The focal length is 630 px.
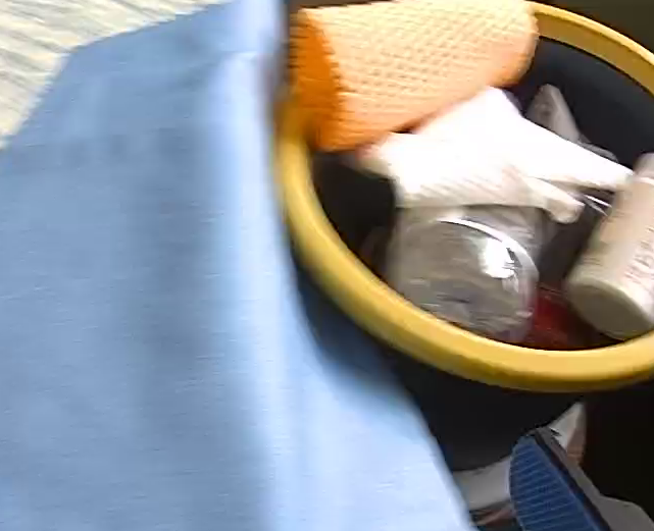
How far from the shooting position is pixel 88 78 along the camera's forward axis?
24.3 cm

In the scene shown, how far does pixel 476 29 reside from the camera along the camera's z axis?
0.991 feet

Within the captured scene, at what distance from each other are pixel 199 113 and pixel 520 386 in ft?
0.51

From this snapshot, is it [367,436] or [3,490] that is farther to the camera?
[367,436]

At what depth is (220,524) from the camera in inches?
5.80

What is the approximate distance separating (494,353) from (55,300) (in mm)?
150

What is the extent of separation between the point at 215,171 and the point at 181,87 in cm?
4.9

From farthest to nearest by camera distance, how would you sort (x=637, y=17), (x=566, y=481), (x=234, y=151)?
1. (x=637, y=17)
2. (x=234, y=151)
3. (x=566, y=481)

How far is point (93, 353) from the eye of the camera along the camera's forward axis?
0.572 ft

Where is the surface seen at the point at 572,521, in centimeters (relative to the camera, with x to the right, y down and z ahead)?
(4.0, 4.0, 9.0)

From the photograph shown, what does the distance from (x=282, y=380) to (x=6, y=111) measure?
0.17 meters

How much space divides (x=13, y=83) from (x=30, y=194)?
74mm

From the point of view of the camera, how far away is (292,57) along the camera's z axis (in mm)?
278

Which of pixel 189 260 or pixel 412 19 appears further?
pixel 412 19

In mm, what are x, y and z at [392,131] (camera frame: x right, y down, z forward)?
(31, -62, 289)

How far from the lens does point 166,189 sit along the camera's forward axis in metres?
0.21

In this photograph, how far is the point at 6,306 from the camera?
184mm

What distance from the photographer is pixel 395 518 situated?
0.18m

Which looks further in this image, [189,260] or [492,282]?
[492,282]

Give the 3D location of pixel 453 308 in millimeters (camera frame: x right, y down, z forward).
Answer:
(52, 17, 252)

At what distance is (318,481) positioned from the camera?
16.9cm

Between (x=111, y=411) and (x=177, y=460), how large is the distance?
24mm

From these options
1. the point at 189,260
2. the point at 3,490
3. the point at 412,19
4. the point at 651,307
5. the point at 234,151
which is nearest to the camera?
the point at 3,490
